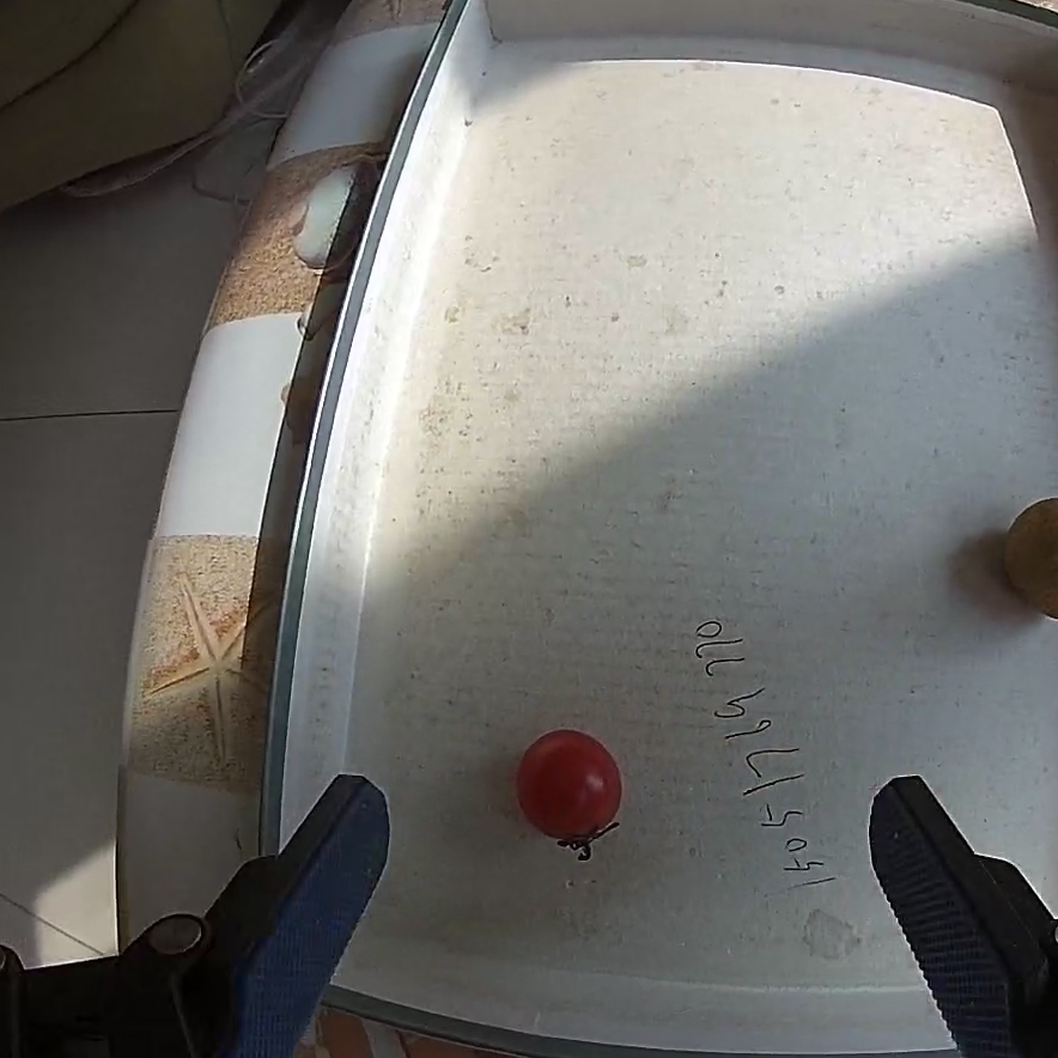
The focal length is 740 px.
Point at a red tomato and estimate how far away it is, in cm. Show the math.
Pixel: (570, 776)
Endpoints: (529, 747), (608, 825)
Apparent span = √((608 − 529)² + (825 − 747)²) = 111 px
Actual span ≈ 2.2 cm
Distance from the camera = focal length × actual span ÷ apparent span = 740 × 2.2 ÷ 111 = 14.7 cm
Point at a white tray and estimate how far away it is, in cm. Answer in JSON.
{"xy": [742, 290], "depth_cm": 17.7}
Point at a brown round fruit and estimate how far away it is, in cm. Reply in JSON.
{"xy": [1055, 543], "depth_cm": 13.8}
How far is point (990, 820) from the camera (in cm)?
14.9
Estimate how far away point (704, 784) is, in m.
0.156
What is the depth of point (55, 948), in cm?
73.6
